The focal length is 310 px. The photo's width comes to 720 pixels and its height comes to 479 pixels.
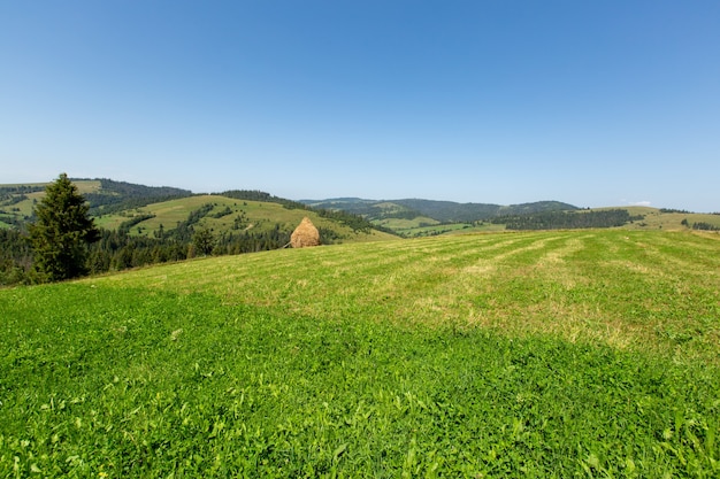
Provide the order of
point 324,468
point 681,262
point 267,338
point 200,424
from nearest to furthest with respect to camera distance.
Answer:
point 324,468
point 200,424
point 267,338
point 681,262

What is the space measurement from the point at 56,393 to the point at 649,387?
12166 millimetres

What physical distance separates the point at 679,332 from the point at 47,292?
1131 inches

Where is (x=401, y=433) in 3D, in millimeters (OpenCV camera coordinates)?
(694, 3213, 5121)

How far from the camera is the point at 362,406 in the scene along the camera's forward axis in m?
5.87

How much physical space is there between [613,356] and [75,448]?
10714 millimetres

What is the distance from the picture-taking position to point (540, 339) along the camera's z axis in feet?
28.1

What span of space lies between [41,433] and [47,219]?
52019 millimetres

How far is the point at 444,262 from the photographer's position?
874 inches

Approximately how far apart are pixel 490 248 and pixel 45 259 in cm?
5761

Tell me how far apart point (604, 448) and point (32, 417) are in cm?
976

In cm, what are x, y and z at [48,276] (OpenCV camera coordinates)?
(-4387, 519, 4369)

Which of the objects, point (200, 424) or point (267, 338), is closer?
point (200, 424)

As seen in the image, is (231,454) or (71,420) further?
(71,420)

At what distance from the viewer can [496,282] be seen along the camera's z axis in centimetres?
1566

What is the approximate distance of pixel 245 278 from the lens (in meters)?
20.0

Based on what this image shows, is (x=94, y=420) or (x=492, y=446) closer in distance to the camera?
(x=492, y=446)

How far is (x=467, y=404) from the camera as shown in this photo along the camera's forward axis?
5730mm

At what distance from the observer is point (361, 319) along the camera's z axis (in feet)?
36.1

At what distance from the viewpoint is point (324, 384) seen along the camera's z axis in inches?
267

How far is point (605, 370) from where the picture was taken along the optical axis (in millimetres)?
6680

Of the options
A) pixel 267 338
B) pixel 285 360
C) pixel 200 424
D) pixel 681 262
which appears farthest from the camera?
pixel 681 262

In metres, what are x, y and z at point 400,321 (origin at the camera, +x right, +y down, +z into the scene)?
(1.41, 2.83, 10.73)
